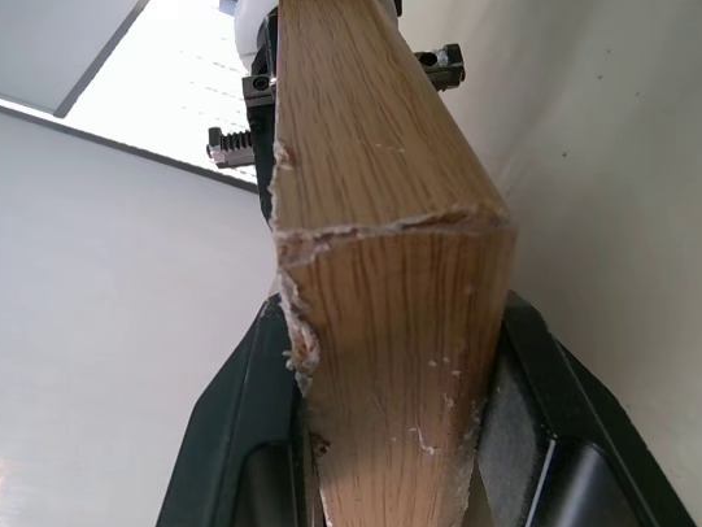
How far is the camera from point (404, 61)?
3.92 inches

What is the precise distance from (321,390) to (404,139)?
0.124 ft

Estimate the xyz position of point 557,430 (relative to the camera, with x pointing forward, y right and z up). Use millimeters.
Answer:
(61, 25, -20)

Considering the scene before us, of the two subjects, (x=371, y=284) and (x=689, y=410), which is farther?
(x=689, y=410)

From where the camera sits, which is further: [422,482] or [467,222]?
[422,482]

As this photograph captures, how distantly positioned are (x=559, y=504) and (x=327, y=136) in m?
0.059

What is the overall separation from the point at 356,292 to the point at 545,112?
16.5cm

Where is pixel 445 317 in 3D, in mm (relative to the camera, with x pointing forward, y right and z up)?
(66, 12, -7)

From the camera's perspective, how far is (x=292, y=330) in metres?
0.063

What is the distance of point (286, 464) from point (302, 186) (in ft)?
0.114

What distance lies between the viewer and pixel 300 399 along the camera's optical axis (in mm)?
66

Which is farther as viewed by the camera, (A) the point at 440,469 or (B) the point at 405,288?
(A) the point at 440,469

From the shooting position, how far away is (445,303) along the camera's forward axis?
6.5 centimetres

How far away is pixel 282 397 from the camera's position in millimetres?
65

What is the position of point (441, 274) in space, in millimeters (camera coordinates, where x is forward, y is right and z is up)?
(63, 11, -1)

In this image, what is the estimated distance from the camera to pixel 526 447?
6.5cm

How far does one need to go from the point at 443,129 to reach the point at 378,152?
13 mm

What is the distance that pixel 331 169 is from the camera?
0.069 meters

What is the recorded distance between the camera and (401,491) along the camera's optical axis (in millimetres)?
90

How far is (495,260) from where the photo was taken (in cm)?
6.3

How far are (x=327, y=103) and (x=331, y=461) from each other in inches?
2.29
